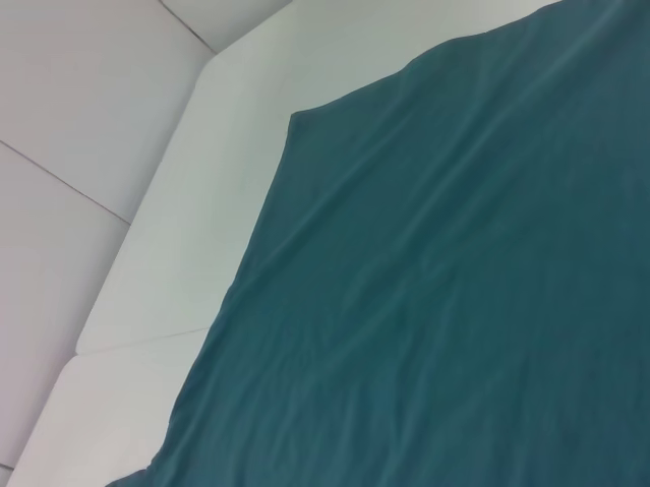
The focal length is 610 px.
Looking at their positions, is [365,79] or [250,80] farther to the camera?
[250,80]

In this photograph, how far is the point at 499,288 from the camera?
0.401 meters

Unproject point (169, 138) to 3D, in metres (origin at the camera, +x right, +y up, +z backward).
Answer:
(-0.266, 0.179, -1.061)

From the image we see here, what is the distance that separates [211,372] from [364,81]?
358 mm

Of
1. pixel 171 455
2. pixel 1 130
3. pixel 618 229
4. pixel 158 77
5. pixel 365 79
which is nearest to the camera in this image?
pixel 618 229

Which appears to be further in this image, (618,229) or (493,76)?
(493,76)

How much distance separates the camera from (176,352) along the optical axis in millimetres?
656

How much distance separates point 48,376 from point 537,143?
710mm

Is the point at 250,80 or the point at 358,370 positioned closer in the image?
the point at 358,370

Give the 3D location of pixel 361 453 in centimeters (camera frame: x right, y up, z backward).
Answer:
(2.4, -13.8, -40.5)

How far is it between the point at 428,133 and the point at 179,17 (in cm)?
72.0

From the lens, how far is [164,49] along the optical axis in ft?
3.551

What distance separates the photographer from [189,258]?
2.498 feet

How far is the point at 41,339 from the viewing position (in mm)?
855

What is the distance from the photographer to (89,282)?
36.18 inches

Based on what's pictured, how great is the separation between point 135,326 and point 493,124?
1.619 ft

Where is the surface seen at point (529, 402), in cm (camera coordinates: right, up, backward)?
(11.4, -8.8, -34.4)

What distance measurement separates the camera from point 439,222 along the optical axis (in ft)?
1.555

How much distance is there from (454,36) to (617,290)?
14.06 inches

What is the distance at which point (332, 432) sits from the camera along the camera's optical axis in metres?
0.433

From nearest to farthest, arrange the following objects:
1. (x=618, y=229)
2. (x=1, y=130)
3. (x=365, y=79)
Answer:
(x=618, y=229), (x=365, y=79), (x=1, y=130)

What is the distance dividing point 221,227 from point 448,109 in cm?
32.5

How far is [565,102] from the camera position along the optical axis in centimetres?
45.3
